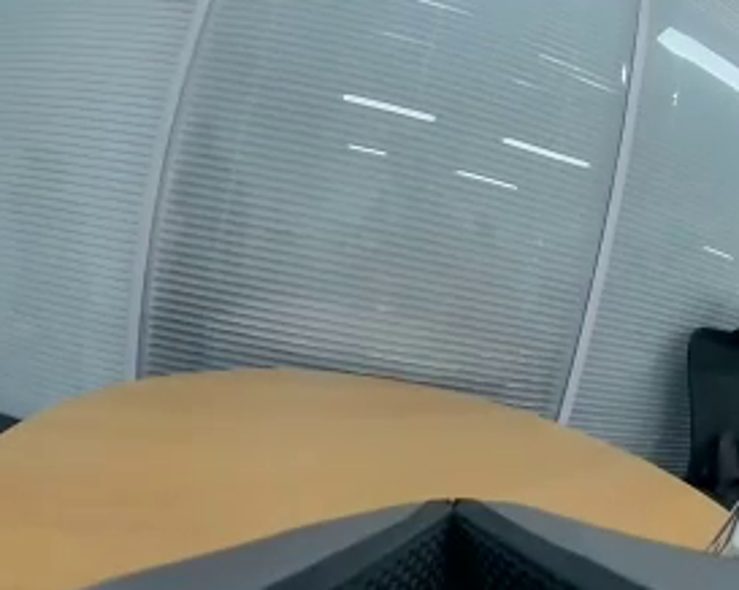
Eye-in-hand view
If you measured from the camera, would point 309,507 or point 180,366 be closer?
point 309,507

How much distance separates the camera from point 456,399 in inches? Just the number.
34.2

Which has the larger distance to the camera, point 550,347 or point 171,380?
point 550,347

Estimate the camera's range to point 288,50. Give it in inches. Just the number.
33.6

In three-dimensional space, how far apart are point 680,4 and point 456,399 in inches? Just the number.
50.6

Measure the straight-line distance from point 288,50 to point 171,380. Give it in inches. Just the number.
28.7

